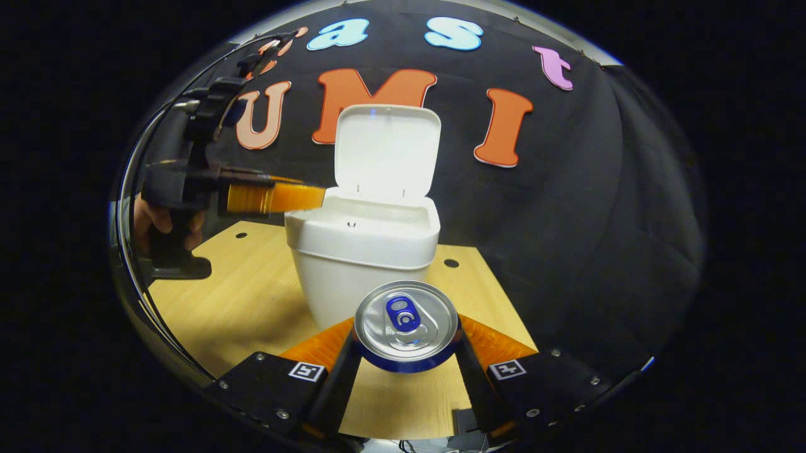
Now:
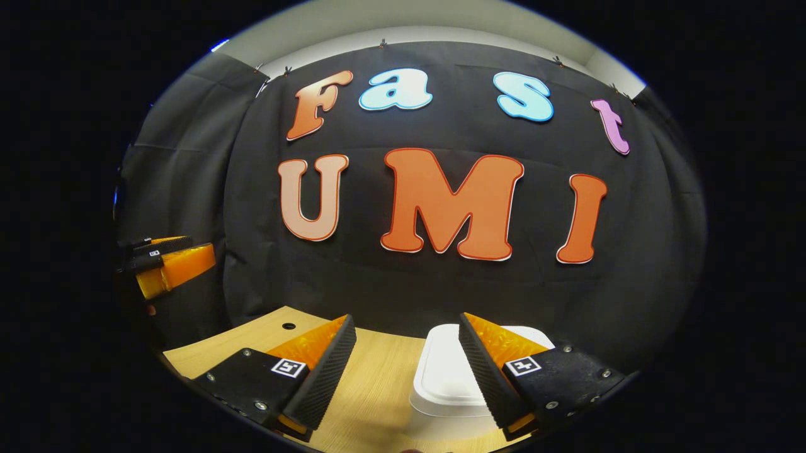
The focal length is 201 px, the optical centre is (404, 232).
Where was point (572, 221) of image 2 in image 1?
[489, 125]
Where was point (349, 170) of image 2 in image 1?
[290, 90]
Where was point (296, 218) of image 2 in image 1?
[247, 133]
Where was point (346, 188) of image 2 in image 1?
[287, 104]
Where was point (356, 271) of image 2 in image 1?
[294, 171]
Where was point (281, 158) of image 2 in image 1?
[240, 93]
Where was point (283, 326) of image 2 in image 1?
[237, 236]
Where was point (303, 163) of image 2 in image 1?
[257, 93]
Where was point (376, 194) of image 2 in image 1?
[311, 104]
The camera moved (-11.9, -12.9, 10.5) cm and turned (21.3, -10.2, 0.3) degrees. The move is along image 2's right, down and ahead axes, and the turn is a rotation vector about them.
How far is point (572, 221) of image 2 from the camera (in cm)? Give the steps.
Same point in image 1: (489, 125)
Lens distortion: too large to triangulate
Depth by eye ≈ 39.2 cm
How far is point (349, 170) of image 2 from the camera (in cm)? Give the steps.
Same point in image 1: (290, 90)
Lens distortion: too large to triangulate
Depth by eye ≈ 50.1 cm
